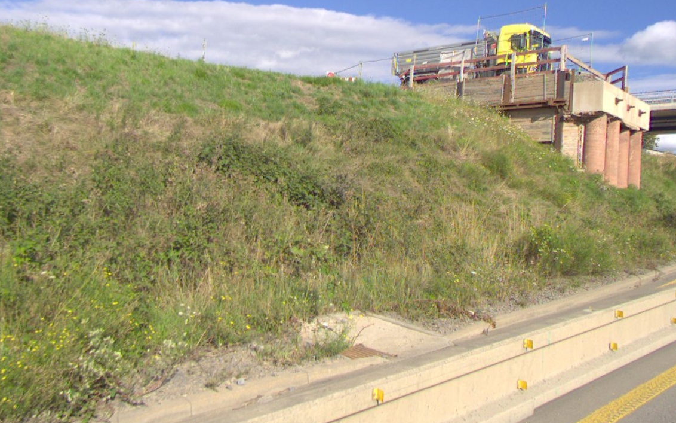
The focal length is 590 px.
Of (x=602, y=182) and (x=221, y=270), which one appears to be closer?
(x=221, y=270)

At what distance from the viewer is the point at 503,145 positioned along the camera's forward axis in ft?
72.0

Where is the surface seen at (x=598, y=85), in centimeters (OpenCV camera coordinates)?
(1069, -503, 2535)

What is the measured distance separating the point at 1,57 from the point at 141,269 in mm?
11193

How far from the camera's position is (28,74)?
548 inches

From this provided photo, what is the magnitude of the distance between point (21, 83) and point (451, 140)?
510 inches

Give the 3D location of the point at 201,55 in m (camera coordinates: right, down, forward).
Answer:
(-4.97, -5.43, 20.96)

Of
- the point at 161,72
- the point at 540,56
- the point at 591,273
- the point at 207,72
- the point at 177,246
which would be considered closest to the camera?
the point at 177,246

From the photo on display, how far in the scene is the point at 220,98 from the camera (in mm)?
17823

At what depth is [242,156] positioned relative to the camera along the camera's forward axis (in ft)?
41.8

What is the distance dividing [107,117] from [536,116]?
20.0 metres

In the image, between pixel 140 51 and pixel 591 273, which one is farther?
pixel 140 51

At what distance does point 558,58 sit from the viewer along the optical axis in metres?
26.8

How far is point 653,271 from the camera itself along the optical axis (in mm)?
10136

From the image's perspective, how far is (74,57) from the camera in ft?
52.2

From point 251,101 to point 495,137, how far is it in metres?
9.43

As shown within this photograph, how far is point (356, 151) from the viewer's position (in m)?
17.1

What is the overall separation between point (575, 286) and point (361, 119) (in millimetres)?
11287

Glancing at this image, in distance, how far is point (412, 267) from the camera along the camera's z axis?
7.91m

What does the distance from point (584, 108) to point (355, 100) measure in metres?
10.7

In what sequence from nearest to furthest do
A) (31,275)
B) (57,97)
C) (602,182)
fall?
(31,275) < (57,97) < (602,182)

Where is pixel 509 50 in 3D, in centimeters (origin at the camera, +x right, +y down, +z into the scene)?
(864, -785, 3059)
